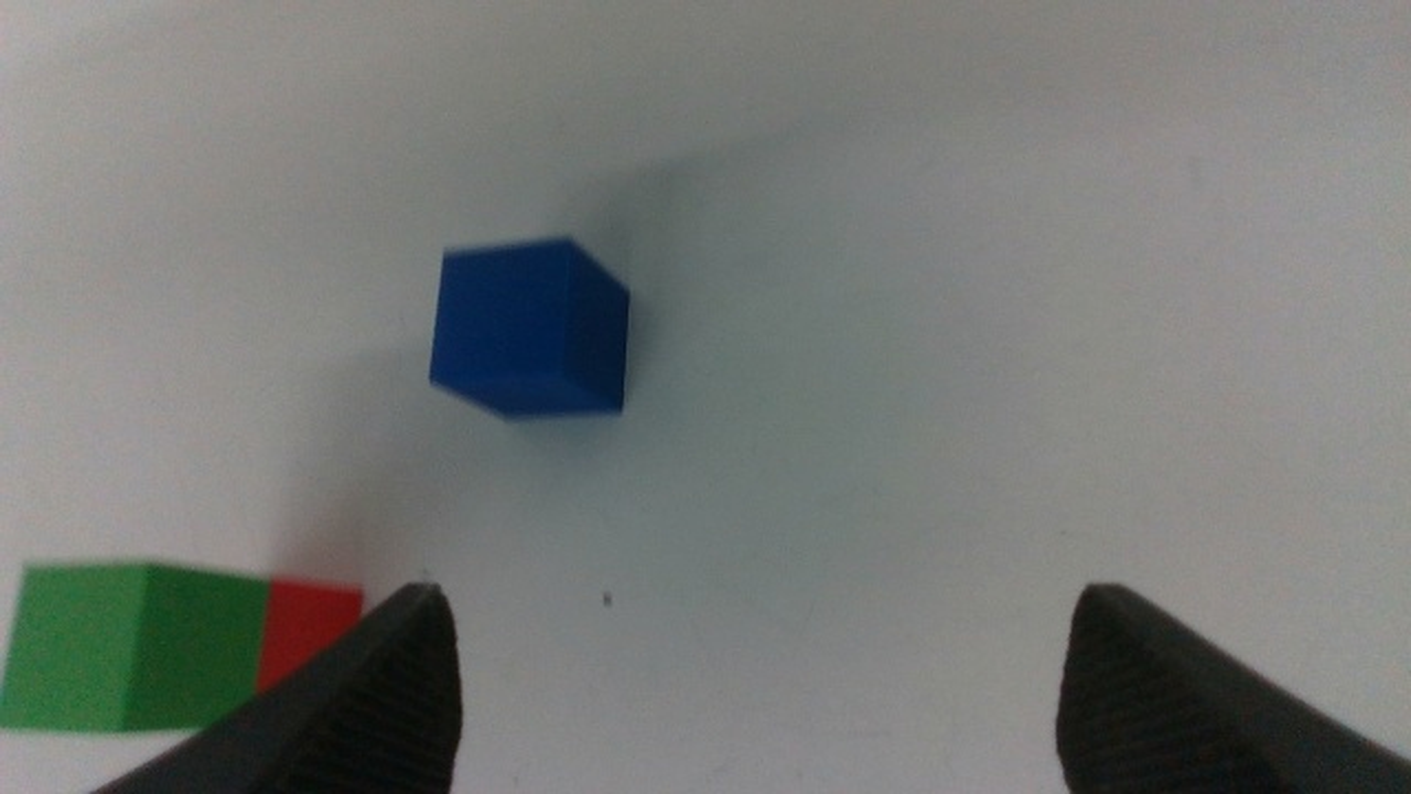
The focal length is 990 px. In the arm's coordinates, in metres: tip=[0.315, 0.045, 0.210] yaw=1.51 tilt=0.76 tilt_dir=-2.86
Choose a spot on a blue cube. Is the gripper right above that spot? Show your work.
Blue cube: at (532, 305)
Spot straight below the gripper: (936, 732)
Gap right in the image ≈ -0.116 m
Gap up in the image ≈ 0.135 m
Image right, in the arm's axes = (cos(yaw), sin(yaw)) = (cos(1.51), sin(1.51)) = (0.061, 0.998)
Image up, in the arm's axes = (-sin(yaw), cos(yaw)) = (-0.998, 0.061)
Move = gap right × image right + gap up × image up = -0.116 × (0.061, 0.998) + 0.135 × (-0.998, 0.061) = (-0.142, -0.108) m
Goal = tip + move = (0.315, 0.045) + (-0.142, -0.108) = (0.173, -0.063) m
Length of the move = √((-0.142)² + (-0.108)²) = 0.178 m
Lined up (within 0.02 m)? 0.178 ≥ 0.02, so no
